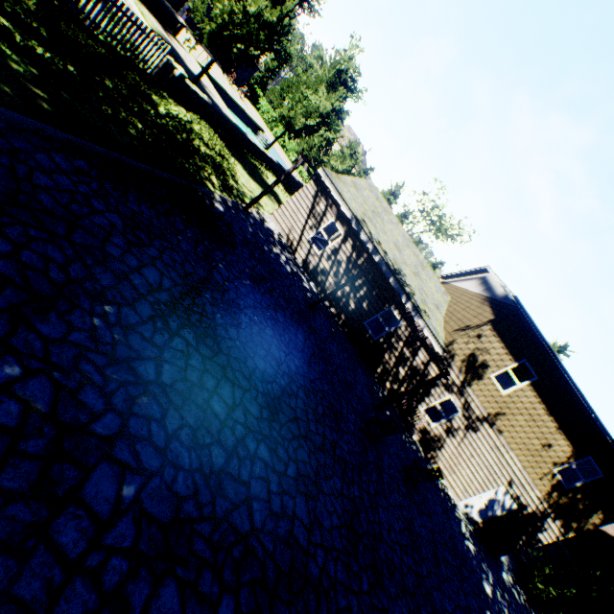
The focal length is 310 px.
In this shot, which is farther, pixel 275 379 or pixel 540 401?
pixel 540 401

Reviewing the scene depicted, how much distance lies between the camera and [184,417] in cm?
447

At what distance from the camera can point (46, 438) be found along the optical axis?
9.82 feet

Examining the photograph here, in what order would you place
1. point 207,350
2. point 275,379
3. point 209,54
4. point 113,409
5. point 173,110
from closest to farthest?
point 113,409 → point 207,350 → point 275,379 → point 173,110 → point 209,54

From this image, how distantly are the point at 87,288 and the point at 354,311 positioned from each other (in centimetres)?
1205

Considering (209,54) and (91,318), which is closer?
(91,318)

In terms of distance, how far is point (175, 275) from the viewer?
618cm

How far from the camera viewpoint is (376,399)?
43.4 ft

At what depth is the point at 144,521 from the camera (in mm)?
3299

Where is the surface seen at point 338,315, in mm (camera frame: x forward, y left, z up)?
(15305, -1554, -407)

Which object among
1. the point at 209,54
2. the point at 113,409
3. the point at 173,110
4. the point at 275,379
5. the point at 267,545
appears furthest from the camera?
the point at 209,54

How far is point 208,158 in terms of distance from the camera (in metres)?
12.2

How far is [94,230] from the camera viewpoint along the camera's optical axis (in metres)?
5.03

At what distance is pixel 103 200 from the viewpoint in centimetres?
562

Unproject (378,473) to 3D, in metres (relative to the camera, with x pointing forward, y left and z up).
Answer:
(9.09, -2.12, -4.93)

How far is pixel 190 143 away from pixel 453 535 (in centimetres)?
1783

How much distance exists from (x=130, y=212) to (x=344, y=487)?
24.7ft

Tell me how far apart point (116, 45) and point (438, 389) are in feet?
60.6

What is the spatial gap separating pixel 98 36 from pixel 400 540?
17218 mm

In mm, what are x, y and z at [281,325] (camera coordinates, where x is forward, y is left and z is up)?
(9195, 761, -560)

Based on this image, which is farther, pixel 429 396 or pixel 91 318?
pixel 429 396

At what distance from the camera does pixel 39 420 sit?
3.03m

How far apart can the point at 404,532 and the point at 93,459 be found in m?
8.40
